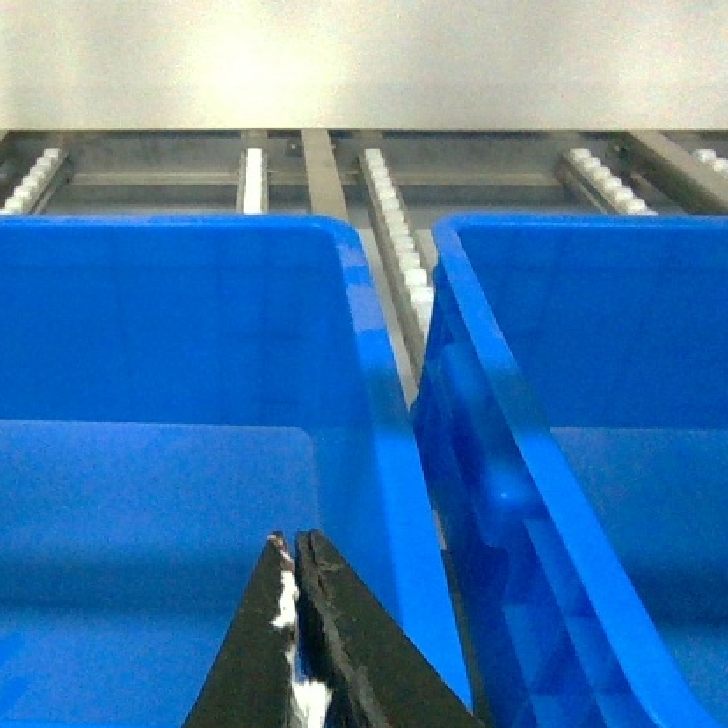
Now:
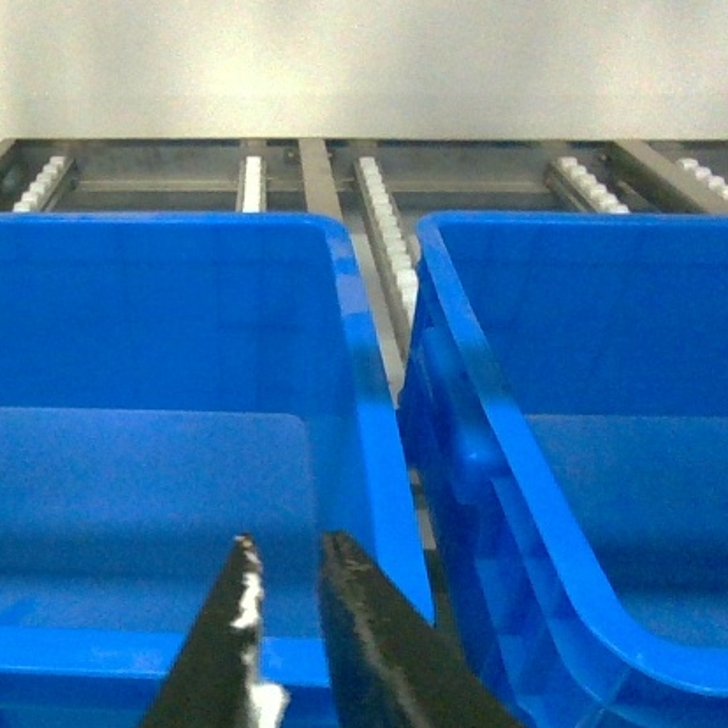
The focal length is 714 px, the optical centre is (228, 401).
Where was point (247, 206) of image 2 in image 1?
[248, 201]
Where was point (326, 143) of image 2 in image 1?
[329, 134]
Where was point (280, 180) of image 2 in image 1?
[282, 173]
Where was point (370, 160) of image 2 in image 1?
[375, 152]
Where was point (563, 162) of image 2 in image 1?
[575, 154]
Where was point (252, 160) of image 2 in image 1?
[253, 152]
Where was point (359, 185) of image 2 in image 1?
[364, 178]
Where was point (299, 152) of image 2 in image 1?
[302, 143]
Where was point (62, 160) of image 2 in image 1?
[56, 153]
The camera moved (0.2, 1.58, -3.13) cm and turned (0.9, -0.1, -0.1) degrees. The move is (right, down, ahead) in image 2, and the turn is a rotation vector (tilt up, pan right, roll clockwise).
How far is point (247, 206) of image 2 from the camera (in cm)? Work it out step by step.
In image 1: (248, 201)
Lens distortion: small
Corrected for the turn = (248, 201) rotated by (-0.9, 0.1, 0.1) degrees = (249, 213)
Parallax in y = 213 - 206 = 7 px, too small to triangulate
Estimated depth ≈ 85.3 cm
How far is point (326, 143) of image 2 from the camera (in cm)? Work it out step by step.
In image 1: (329, 134)
Lens distortion: small
Corrected for the turn = (329, 134) rotated by (-0.9, 0.1, 0.1) degrees = (330, 147)
Parallax in x = 330 - 326 = 4 px, too small to triangulate
Estimated depth ≈ 102.1 cm
